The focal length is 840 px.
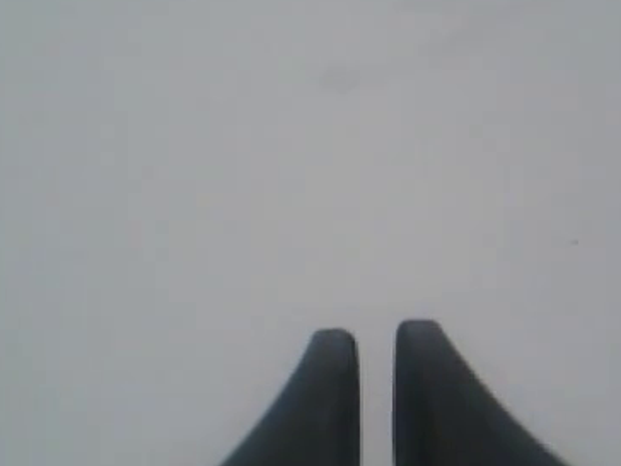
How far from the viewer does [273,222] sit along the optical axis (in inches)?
22.00

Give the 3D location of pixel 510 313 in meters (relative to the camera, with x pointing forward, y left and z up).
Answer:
(0.534, -0.129, -0.051)

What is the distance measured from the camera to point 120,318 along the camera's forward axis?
1.878 feet

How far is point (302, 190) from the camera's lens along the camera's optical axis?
0.557m

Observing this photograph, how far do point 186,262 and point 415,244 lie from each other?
15.3 centimetres

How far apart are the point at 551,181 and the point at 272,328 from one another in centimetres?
20.5

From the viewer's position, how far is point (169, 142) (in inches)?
22.45

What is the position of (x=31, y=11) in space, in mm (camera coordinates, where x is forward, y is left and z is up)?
(589, 191, 153)

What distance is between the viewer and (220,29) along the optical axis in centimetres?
56.7

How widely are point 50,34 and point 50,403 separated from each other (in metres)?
0.251

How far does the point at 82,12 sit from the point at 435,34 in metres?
0.241

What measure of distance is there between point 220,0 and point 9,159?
182 millimetres

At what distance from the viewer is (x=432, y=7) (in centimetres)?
54.2

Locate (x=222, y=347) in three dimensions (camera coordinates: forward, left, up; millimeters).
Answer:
(561, 58, -75)

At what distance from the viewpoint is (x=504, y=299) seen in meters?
0.534

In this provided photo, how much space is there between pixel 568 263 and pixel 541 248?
0.019m

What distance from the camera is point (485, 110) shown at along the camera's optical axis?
0.536 m

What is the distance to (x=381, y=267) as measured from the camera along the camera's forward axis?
548 millimetres
